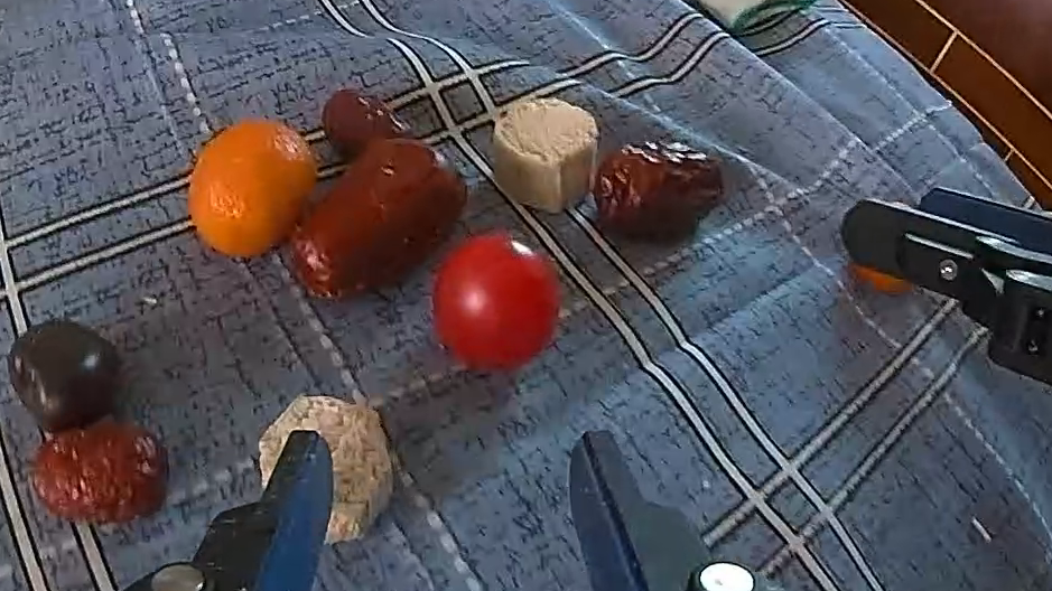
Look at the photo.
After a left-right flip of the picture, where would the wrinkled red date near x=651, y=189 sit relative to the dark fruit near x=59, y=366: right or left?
left

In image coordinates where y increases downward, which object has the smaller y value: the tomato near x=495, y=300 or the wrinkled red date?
the wrinkled red date

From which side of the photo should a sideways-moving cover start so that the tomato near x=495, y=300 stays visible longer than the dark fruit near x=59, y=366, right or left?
left

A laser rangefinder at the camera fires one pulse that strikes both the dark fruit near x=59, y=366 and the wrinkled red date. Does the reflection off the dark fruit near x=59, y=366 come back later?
no

